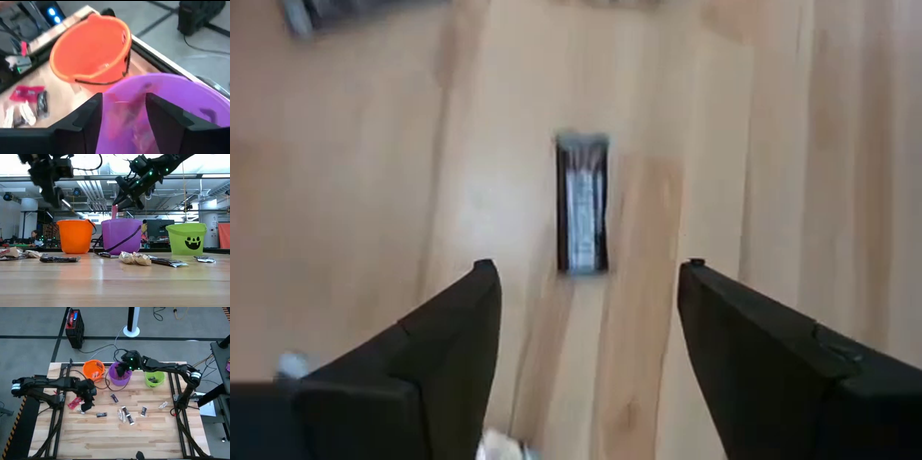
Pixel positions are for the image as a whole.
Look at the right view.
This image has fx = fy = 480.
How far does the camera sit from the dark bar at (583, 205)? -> approx. 10 in
